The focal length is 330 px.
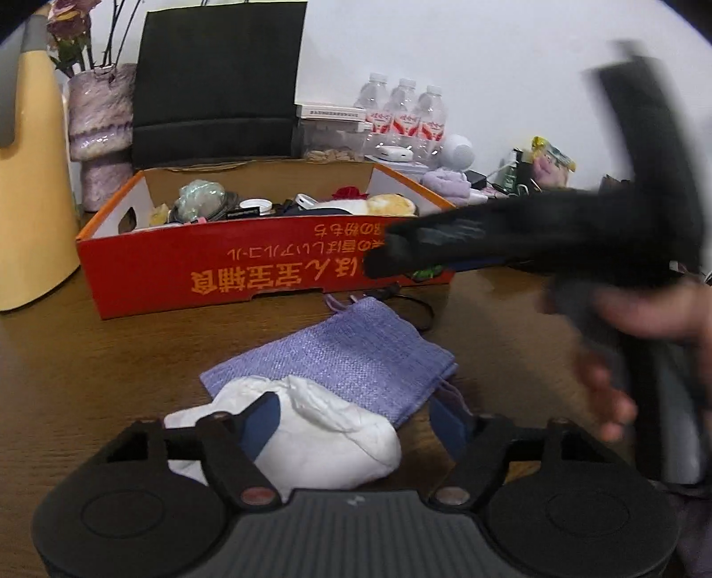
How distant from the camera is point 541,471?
6.2 centimetres

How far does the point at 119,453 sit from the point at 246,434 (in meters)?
0.05

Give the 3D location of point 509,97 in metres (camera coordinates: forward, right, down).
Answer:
(0.589, 0.360, -0.530)

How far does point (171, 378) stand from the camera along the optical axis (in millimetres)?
177

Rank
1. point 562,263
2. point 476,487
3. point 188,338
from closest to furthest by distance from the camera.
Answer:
1. point 476,487
2. point 562,263
3. point 188,338

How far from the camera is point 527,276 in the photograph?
0.36m

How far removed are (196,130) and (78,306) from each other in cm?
31.8

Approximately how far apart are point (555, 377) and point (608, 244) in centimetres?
17.3

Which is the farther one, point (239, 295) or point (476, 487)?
point (239, 295)

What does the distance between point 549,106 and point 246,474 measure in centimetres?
97.8

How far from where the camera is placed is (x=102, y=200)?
37.9 centimetres

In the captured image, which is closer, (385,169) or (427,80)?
(385,169)

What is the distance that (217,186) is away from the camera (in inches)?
13.11

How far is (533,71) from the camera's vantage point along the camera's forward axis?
55.3 centimetres

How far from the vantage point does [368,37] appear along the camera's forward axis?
443 mm

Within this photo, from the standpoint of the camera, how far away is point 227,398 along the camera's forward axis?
156 mm

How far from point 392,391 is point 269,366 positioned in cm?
7.4

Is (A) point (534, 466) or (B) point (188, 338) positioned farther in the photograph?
(B) point (188, 338)

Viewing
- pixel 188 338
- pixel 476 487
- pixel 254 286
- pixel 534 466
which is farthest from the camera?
pixel 254 286

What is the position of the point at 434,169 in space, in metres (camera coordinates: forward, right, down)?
(0.626, 0.161, -0.317)

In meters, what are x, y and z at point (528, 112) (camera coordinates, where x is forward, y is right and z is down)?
(0.624, 0.429, -0.524)

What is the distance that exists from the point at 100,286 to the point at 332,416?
192 mm

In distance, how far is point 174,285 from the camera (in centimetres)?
21.3
